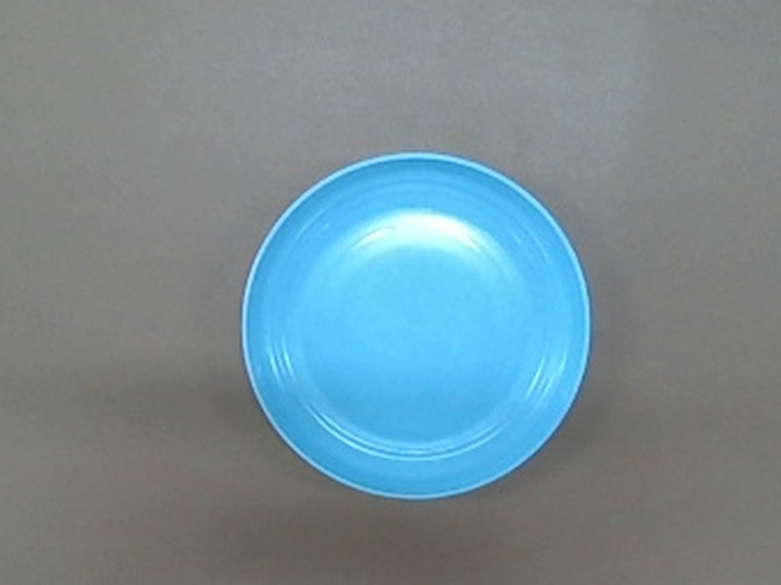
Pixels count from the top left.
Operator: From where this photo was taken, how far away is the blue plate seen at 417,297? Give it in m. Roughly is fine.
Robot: 0.52 meters
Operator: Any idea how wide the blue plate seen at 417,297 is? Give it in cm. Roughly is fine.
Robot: 20 centimeters
